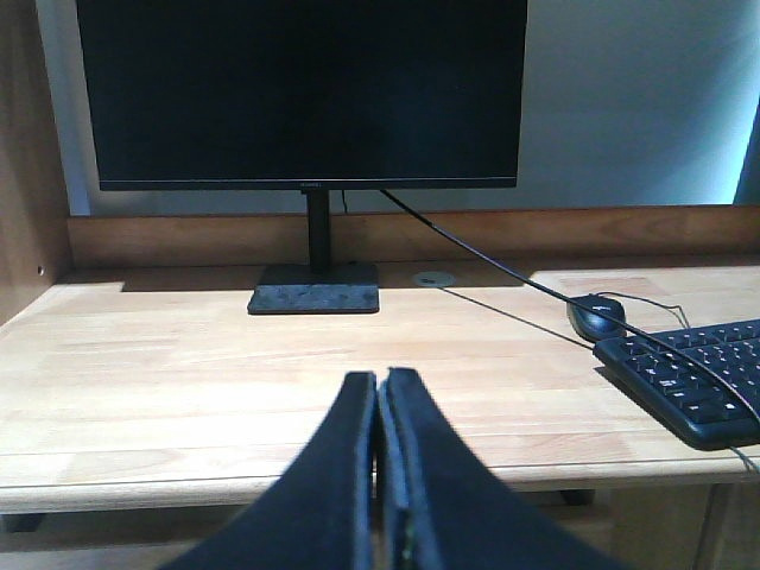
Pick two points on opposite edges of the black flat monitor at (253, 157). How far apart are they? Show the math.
Real span ≈ 54.2 cm
Opposite edges: (95, 157), (517, 157)
Span in pixels = 517 − 95 = 422 px
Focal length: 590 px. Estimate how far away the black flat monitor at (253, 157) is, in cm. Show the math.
Distance = focal length × real span / span in pixels = 590 × 54.2 / 422 = 75.8 cm
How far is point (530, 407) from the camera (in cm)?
55.8
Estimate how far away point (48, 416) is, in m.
0.562
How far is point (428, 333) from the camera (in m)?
0.704
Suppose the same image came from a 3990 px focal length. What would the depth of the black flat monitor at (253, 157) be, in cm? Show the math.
Distance = focal length × real span / span in pixels = 3990 × 54.2 / 422 = 512.5 cm
